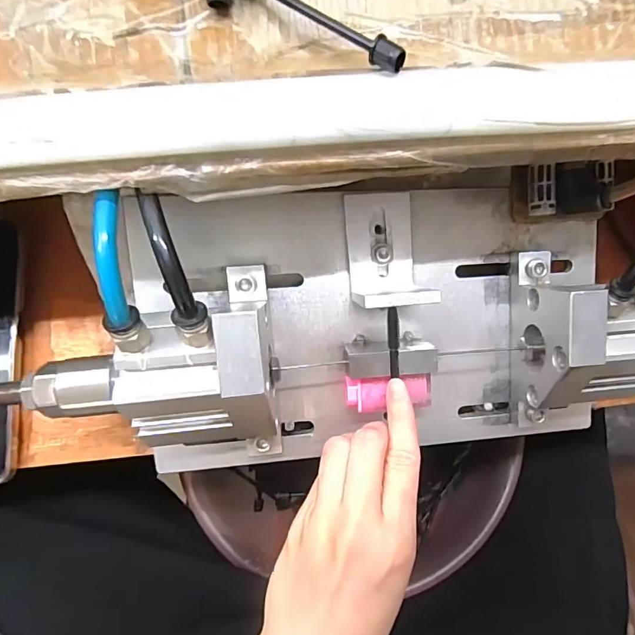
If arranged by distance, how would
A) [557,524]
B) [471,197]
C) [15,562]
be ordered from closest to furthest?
1. [471,197]
2. [15,562]
3. [557,524]

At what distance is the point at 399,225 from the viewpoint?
0.264 meters

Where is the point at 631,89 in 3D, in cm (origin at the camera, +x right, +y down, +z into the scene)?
(13.2, -9.5, 18.1)

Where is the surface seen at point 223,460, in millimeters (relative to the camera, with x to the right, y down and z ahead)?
(-53, 86, 280)

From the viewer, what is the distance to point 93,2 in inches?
8.22

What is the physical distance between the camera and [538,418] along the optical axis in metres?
0.269

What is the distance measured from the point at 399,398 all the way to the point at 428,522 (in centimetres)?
32.2

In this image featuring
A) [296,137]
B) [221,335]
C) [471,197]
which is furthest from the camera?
[471,197]

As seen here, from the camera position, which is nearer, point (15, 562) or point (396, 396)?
point (396, 396)

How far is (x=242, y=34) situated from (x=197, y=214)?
3.73 inches

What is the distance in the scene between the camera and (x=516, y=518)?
0.471 metres

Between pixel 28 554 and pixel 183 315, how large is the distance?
272mm

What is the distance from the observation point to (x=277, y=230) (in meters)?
0.271

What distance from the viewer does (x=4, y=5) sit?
0.689ft

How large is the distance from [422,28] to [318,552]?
236 millimetres

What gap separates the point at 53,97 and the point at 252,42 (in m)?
0.079

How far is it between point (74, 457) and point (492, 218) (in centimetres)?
29.4

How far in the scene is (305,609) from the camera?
0.667 feet

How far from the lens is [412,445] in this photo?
23.1cm

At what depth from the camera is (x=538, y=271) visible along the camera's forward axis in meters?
0.257

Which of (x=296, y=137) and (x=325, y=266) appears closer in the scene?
(x=296, y=137)

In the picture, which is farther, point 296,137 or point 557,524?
point 557,524

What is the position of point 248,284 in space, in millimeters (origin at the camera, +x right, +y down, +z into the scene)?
(-34, -17, 255)
